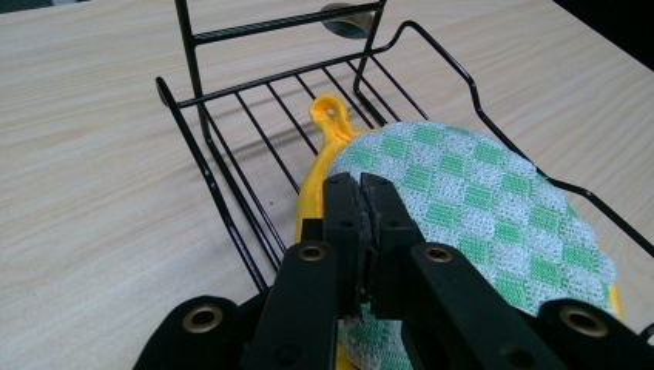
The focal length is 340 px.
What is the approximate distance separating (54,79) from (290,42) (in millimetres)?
150

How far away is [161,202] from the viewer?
16.8 centimetres

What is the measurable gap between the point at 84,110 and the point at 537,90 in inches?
12.71

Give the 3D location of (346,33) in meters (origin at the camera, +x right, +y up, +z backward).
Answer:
(0.015, 0.122, -0.267)

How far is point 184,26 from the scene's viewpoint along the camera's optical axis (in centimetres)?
13.2

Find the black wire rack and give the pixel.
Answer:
(224, 198)

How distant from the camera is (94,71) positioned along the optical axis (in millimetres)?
204

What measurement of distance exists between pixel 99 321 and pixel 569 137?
31.1cm

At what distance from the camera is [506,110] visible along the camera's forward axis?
0.25 m

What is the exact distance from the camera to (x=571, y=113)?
0.865 ft

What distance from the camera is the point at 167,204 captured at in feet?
0.55

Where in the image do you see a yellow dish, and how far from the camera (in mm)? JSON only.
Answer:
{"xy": [327, 128], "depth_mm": 158}

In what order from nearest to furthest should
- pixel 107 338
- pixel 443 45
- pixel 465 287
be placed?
pixel 465 287, pixel 107 338, pixel 443 45

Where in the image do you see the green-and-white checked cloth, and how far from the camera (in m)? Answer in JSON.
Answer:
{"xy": [471, 201], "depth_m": 0.119}

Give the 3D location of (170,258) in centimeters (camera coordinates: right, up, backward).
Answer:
(-7.3, -3.4, -15.5)

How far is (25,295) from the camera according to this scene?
13.8 centimetres

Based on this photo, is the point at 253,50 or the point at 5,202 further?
the point at 253,50

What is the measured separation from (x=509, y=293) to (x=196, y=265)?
0.421ft

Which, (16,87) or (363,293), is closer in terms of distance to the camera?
(363,293)

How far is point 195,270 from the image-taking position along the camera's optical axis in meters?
0.15
